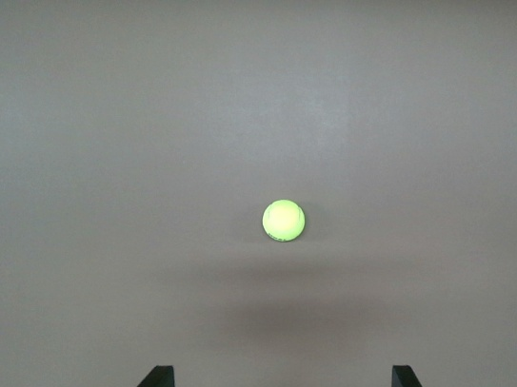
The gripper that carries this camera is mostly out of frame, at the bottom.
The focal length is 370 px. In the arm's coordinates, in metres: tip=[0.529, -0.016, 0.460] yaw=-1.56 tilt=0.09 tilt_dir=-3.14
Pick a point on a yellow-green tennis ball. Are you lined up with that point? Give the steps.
Yellow-green tennis ball: pixel (284, 216)
Going straight down, the gripper lands at: (301, 223)
Offset right in the image ≈ -0.025 m
Offset up in the image ≈ 0.012 m
Image right, in the arm's axes = (cos(yaw), sin(yaw)) = (cos(-1.56), sin(-1.56)) = (0.011, -1.000)
Image up, in the arm's axes = (-sin(yaw), cos(yaw)) = (1.000, 0.011)
Move = offset right * image right + offset up * image up = -0.025 * (0.011, -1.000) + 0.012 * (1.000, 0.011) = (0.012, 0.025) m
New position = tip + move = (0.529, -0.016) + (0.012, 0.025) = (0.541, 0.009) m
Distance to move = sqrt(0.012^2 + 0.025^2) = 0.028 m
Lined up (within 0.02 m)? 0.028 >= 0.02, so no
